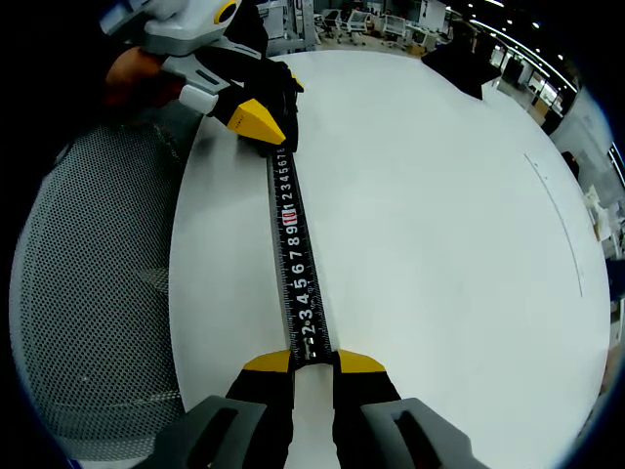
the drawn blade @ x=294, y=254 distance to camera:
12.9 centimetres
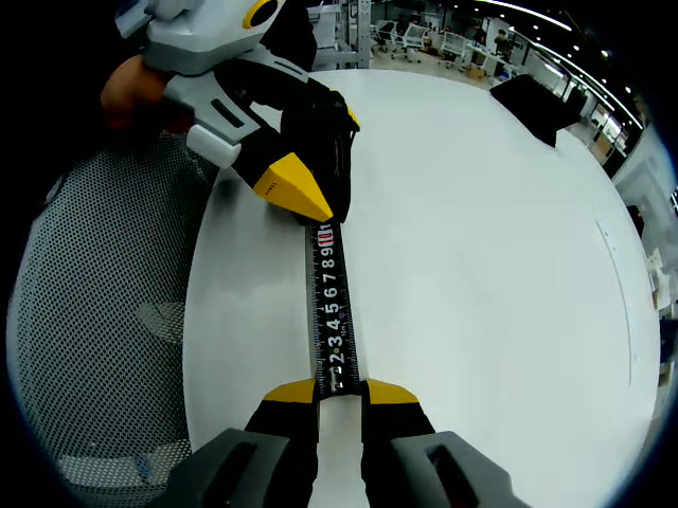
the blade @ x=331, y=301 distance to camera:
13.1 centimetres
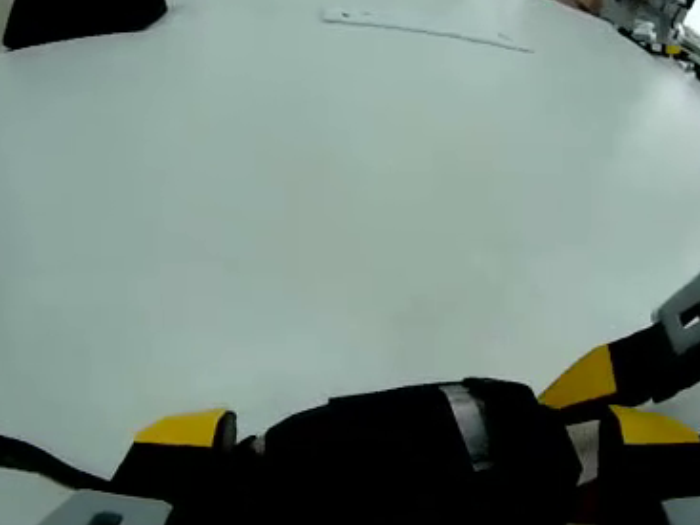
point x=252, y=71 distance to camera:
31.3 centimetres
